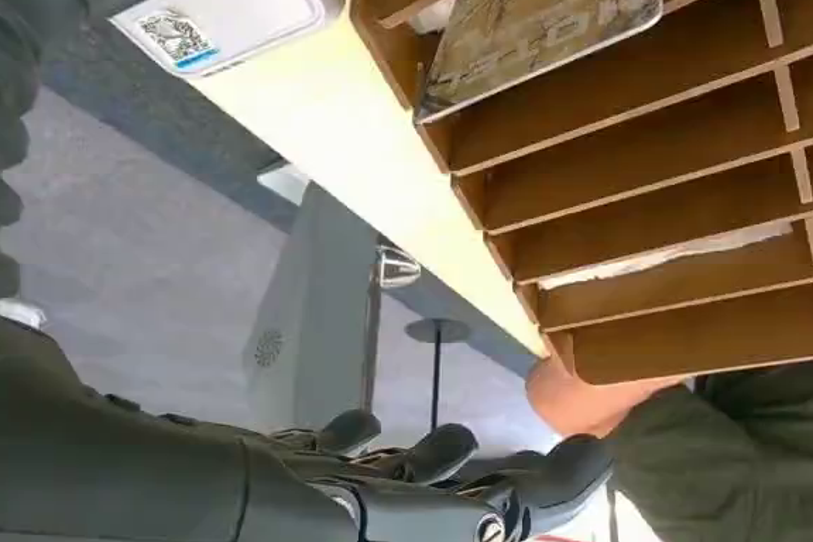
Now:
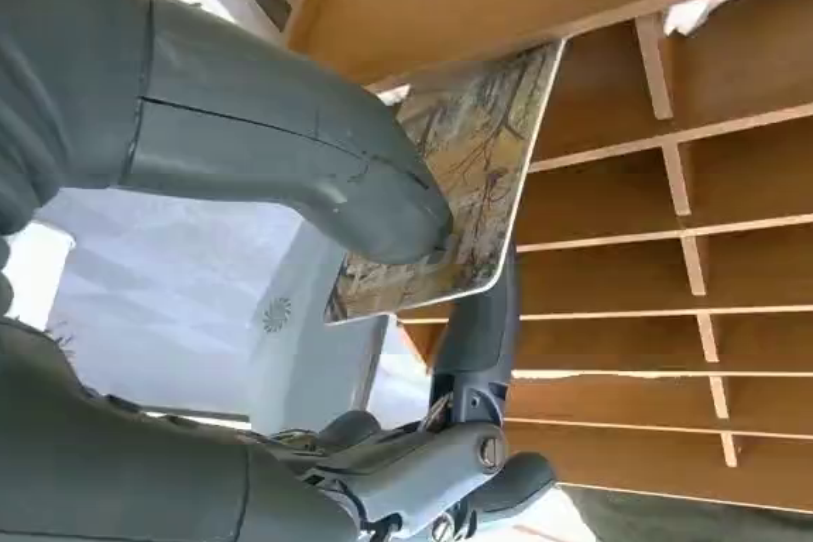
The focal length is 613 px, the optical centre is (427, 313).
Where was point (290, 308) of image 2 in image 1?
[281, 338]
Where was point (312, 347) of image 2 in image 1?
[309, 375]
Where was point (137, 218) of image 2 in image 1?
[107, 280]
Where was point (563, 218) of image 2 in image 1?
[648, 80]
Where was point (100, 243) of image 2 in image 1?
[73, 313]
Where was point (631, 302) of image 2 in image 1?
[724, 154]
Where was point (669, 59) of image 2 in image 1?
out of view
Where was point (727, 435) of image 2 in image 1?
out of view
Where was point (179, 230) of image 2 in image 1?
[151, 286]
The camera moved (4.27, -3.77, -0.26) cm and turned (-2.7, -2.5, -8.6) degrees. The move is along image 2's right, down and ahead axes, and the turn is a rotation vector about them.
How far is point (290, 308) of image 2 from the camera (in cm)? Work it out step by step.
Match in image 1: (281, 338)
Lens distortion: small
Without the rotation = (281, 338) rotated by (2.7, 2.5, 8.6) degrees = (309, 289)
Disparity in x = 309 - 290 = 19 px
Pixels from centre = 309 - 427 = -118 px
Depth = (focal length * move right - pixels from centre * move ahead) / disparity = (613 * 4.27 - (-118) * (-0.26)) / 19 = (2617.51 - 30.68) / 19 = 2586.83 / 19 = 136.1 cm
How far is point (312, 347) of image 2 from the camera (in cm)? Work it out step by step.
Match in image 1: (309, 375)
Lens distortion: small
Without the rotation = (309, 375) rotated by (2.7, 2.5, 8.6) degrees = (331, 330)
Disparity in x = 331 - 312 = 19 px
Pixels from centre = 331 - 427 = -96 px
Depth = (focal length * move right - pixels from centre * move ahead) / disparity = (613 * 4.27 - (-96) * (-0.26)) / 19 = (2617.51 - 24.96) / 19 = 2592.55 / 19 = 136.5 cm
